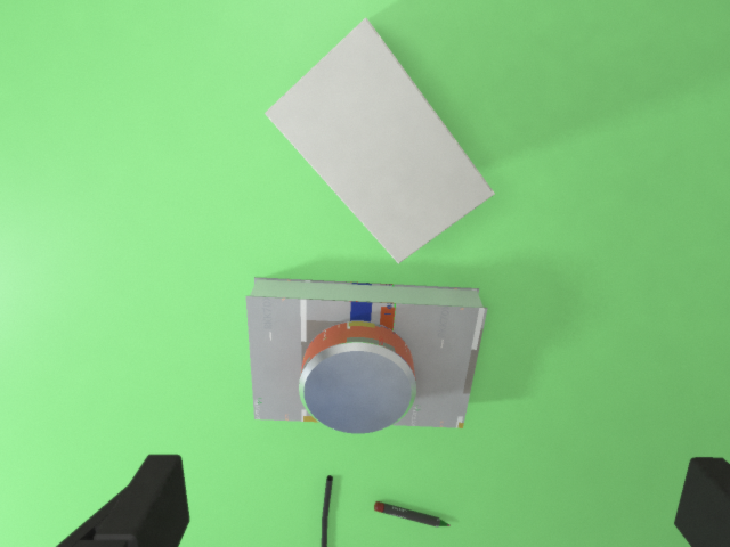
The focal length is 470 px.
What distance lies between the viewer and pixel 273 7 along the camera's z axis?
0.283 meters

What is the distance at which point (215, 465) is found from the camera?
1.525ft

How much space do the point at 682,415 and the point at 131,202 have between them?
0.501m

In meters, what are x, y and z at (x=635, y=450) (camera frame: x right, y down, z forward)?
(0.260, 0.170, 0.454)

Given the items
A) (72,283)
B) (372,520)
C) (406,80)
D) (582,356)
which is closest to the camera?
(406,80)

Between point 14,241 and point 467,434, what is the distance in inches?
16.12

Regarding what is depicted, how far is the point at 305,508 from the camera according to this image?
1.622ft

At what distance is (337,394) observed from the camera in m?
0.339

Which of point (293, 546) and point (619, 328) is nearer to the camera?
point (619, 328)

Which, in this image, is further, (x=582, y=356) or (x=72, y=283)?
(x=582, y=356)

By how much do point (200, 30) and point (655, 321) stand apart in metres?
0.398

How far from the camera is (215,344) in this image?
0.398 meters

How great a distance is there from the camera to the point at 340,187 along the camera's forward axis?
0.232 meters

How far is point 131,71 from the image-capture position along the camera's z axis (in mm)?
300

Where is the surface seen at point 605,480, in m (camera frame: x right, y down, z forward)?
(0.240, 0.207, 0.473)

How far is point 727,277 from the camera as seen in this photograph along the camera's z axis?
0.367 metres

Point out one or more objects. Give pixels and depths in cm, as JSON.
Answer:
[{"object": "can", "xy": [357, 377], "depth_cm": 33.1}, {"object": "pen", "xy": [408, 514], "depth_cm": 48.7}, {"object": "box", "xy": [380, 144], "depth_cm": 22.3}, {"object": "book", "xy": [402, 309], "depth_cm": 34.6}]

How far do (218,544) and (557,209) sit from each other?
1.614 feet
